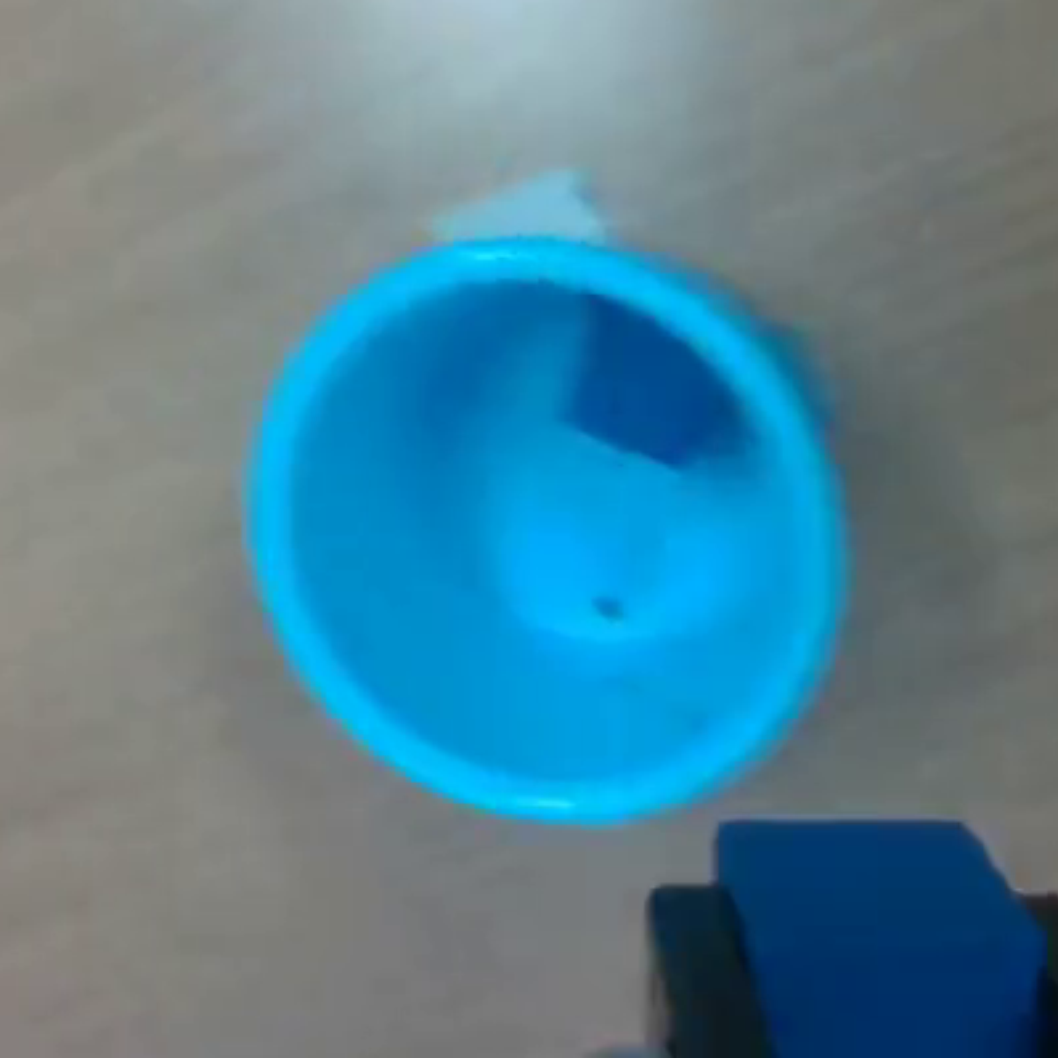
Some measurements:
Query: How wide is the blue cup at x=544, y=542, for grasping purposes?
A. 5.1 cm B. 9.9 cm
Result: B
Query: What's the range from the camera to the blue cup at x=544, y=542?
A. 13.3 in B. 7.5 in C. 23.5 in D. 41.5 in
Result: A
